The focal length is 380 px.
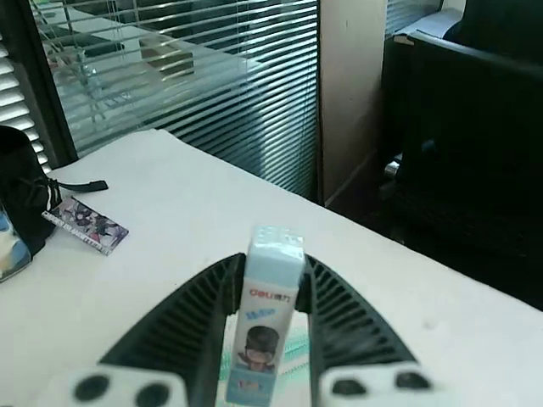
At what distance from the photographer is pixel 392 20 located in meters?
1.324

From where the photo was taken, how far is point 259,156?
1146mm

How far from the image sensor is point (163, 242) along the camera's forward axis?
0.522m

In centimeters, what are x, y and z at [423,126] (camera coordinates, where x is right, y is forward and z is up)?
(28.6, 76.5, 15.3)

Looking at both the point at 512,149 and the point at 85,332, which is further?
the point at 512,149

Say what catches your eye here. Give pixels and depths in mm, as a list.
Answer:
- white table (170, 220): 556 mm
- light blue rectangular stationery block (270, 315): 131 mm

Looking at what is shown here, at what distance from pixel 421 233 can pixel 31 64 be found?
0.808 meters

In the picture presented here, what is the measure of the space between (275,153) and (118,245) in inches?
29.51

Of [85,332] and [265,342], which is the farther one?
[85,332]

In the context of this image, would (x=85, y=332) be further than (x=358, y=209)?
No

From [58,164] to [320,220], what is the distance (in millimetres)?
464

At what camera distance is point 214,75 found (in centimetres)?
90.0

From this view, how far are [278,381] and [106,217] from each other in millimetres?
326

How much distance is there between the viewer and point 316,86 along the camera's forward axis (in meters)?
1.088

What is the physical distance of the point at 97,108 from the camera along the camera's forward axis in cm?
71.7

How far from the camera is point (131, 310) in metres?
0.438

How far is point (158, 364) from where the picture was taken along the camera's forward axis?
8.3 centimetres

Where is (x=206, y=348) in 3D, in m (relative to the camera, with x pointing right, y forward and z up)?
(-0.017, 0.090, -0.034)
